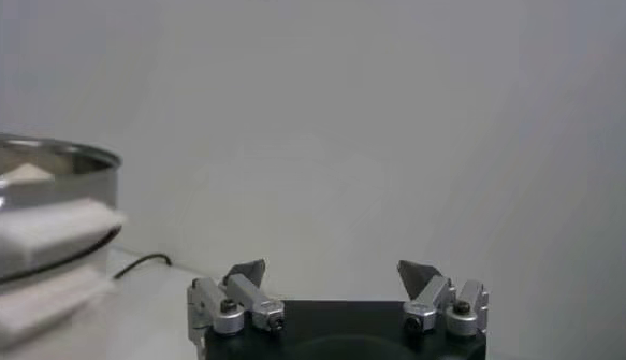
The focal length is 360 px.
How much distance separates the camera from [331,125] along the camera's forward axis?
1.685 feet

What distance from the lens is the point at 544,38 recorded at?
0.422m

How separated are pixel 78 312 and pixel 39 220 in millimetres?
126

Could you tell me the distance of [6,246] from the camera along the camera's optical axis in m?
0.230

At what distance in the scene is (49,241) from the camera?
0.242 meters

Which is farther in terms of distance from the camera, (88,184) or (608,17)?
(608,17)

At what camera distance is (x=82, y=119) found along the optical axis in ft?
2.194

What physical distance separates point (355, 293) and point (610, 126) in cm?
38.9

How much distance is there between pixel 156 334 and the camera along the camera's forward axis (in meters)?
0.439

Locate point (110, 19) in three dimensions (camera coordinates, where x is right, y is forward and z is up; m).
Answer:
(-0.347, 0.612, 0.273)

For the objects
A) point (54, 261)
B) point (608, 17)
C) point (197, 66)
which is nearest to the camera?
point (54, 261)

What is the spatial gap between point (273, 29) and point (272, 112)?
0.388 ft

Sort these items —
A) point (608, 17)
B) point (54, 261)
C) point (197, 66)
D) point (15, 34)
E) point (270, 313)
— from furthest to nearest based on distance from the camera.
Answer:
point (15, 34)
point (197, 66)
point (608, 17)
point (54, 261)
point (270, 313)

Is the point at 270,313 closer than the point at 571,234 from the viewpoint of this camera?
Yes

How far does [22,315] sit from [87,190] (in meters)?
0.101

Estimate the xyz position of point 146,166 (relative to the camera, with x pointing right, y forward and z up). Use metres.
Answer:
(-0.296, 0.634, 0.025)

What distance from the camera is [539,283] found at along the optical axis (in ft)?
1.499

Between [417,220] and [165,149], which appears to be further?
[165,149]

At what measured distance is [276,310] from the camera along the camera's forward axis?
145 millimetres

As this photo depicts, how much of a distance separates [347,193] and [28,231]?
1.222 feet

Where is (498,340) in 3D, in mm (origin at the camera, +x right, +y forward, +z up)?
(256, 480, -220)

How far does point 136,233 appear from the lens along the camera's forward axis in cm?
65.9

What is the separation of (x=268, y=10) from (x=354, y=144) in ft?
0.761
